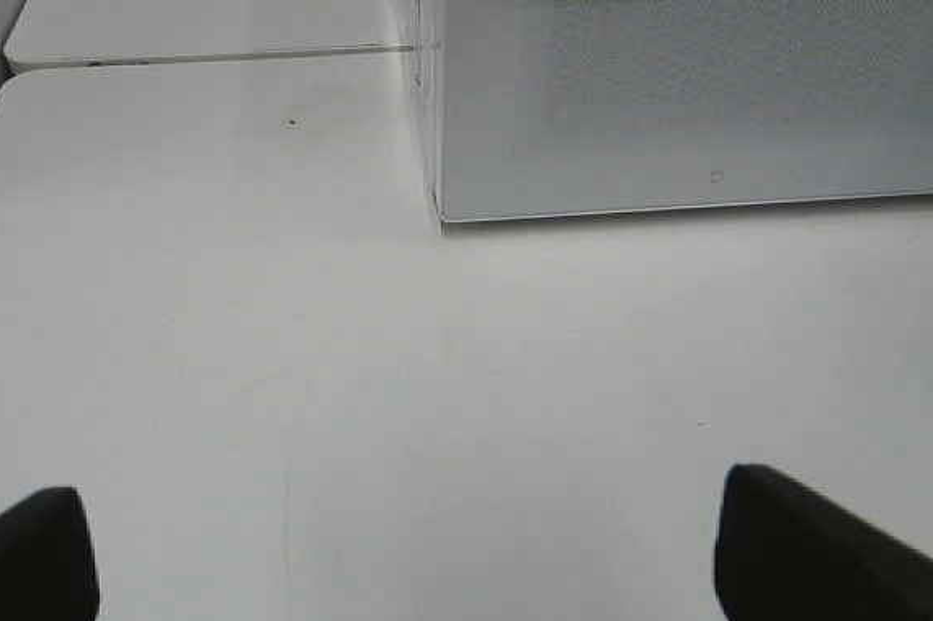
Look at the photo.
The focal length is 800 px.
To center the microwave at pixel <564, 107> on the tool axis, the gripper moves 9.9 centimeters to the right and 4.0 centimeters up.
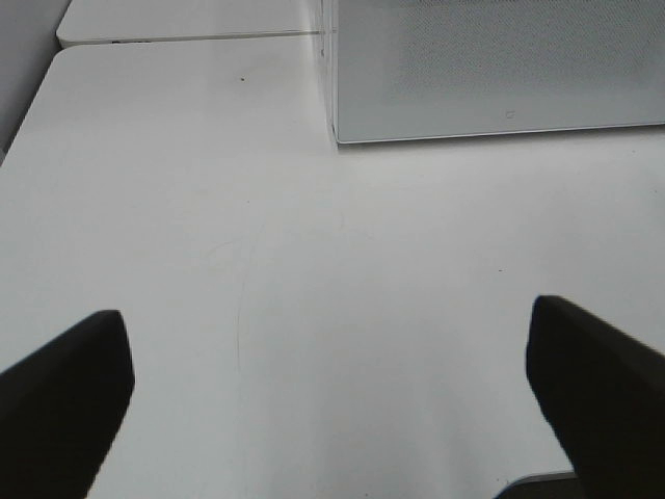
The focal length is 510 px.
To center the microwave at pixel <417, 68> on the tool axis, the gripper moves 8.6 centimeters to the right and 4.1 centimeters up.
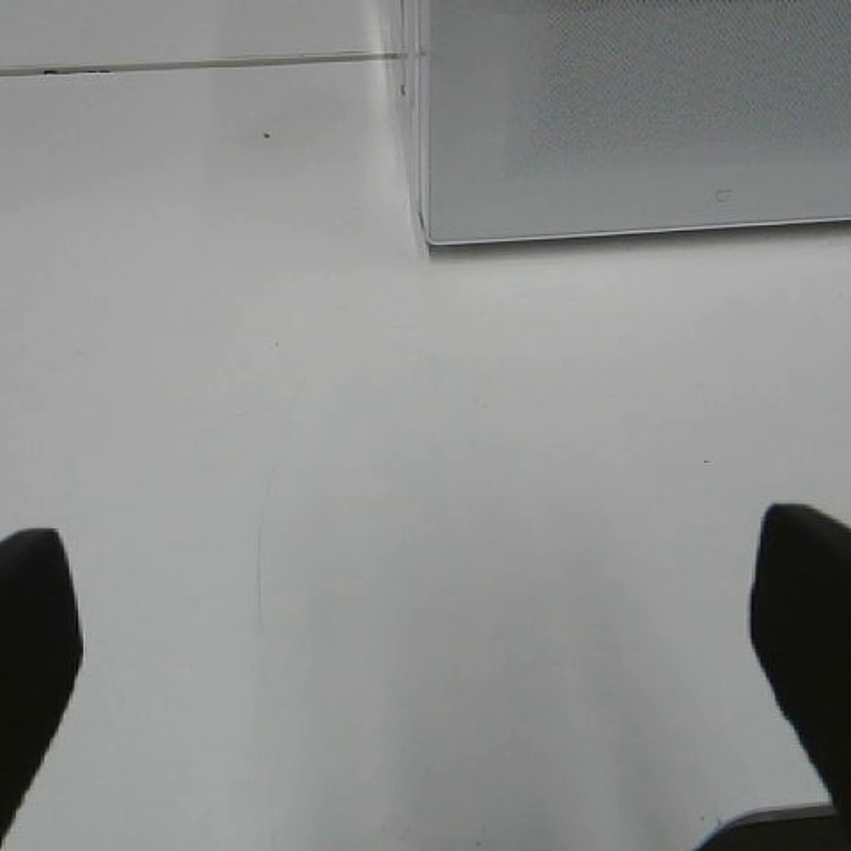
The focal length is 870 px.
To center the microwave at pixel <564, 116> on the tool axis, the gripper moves 8.6 centimeters to the right and 4.1 centimeters up.
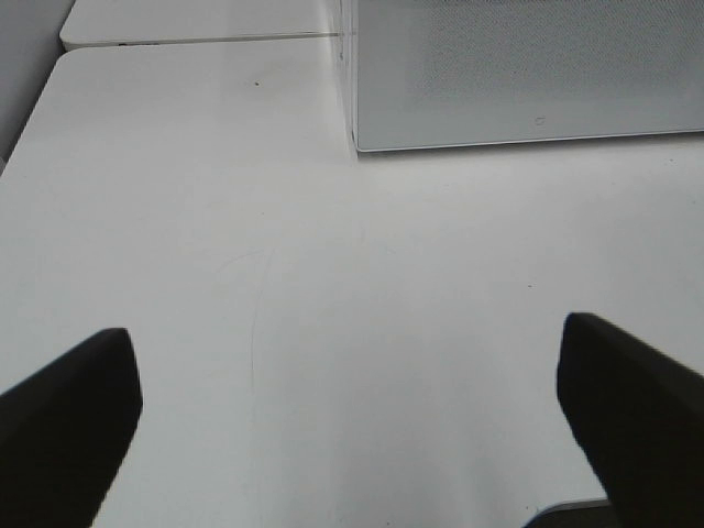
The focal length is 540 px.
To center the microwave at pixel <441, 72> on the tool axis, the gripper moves 8.6 centimeters to the right and 4.0 centimeters up.
